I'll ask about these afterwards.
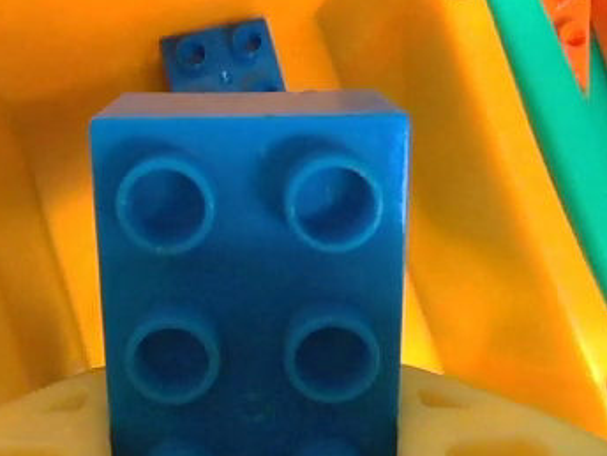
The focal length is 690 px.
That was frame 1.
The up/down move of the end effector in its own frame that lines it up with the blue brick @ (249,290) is 2.9 centimeters up.
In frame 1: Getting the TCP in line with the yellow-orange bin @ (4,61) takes 5.9 centimeters to the left and 1.8 centimeters up.
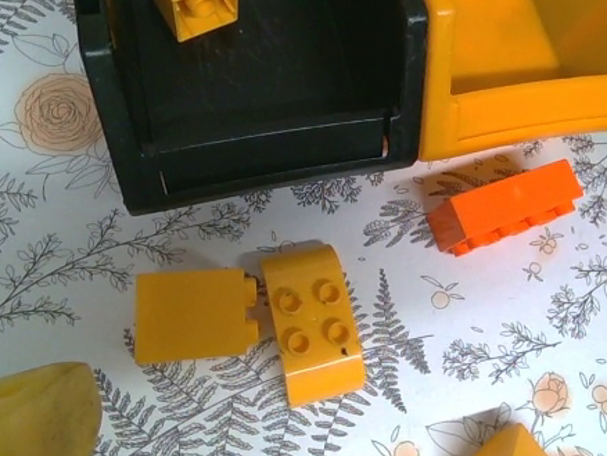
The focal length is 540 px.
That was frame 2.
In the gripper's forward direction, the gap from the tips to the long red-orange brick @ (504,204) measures 13.9 centimeters.
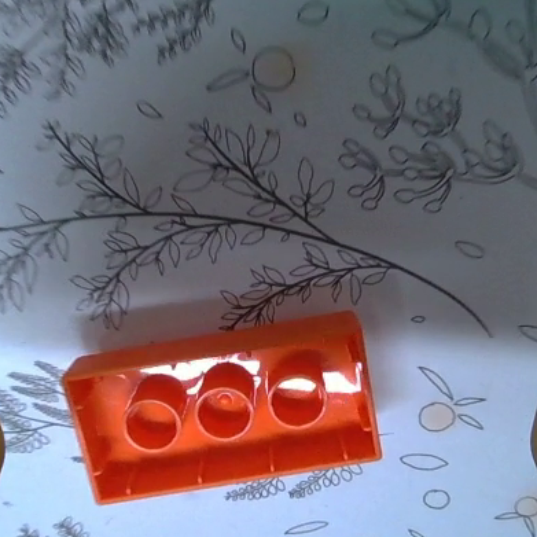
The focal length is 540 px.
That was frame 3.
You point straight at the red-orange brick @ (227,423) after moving 0.8 centimeters to the left and 2.0 centimeters down.
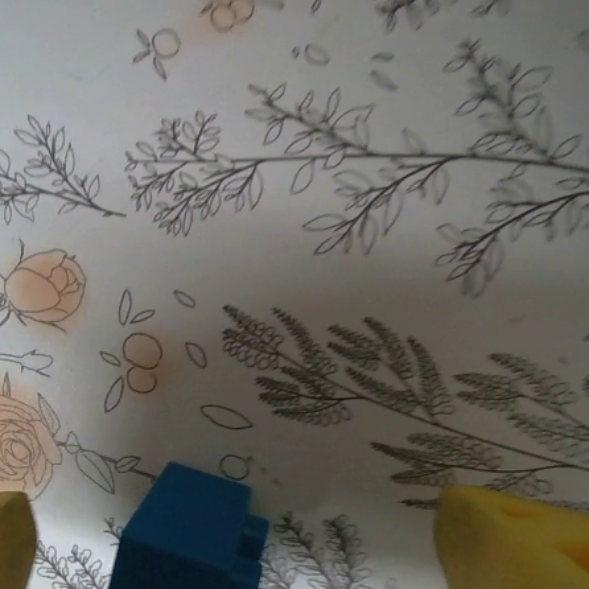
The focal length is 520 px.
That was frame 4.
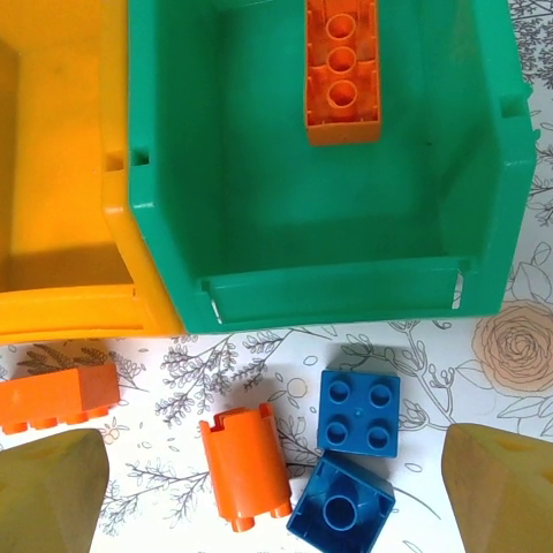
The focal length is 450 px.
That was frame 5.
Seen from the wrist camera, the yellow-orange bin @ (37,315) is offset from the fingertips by 9.9 centimeters to the left.
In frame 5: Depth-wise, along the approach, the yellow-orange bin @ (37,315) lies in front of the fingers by 9.6 centimeters.
